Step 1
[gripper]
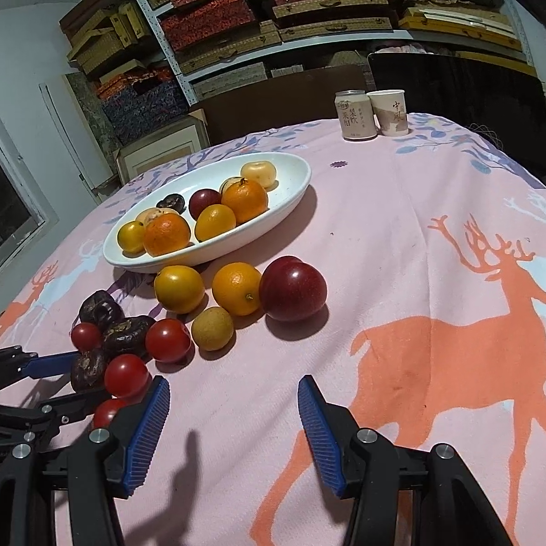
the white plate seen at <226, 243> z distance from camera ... 216 mm
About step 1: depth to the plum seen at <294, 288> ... 152 mm
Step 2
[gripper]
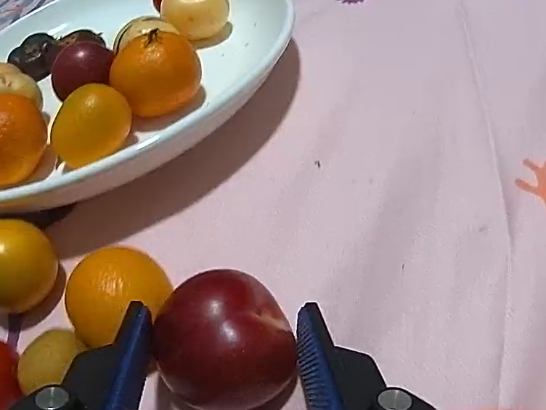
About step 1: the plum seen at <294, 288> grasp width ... 40 mm
